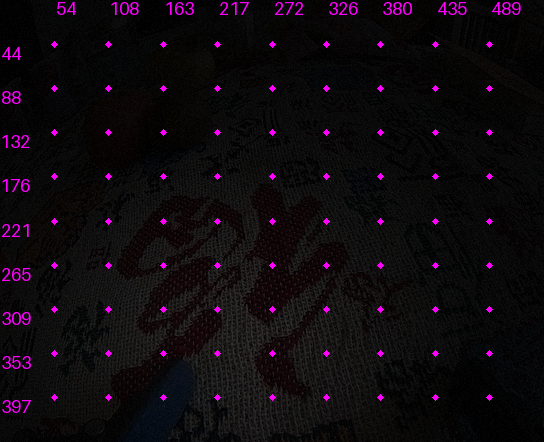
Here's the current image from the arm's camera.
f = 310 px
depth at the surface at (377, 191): 6.7 in
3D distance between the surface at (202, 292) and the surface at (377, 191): 4.4 in
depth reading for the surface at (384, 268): 5.1 in
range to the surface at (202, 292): 5.4 in
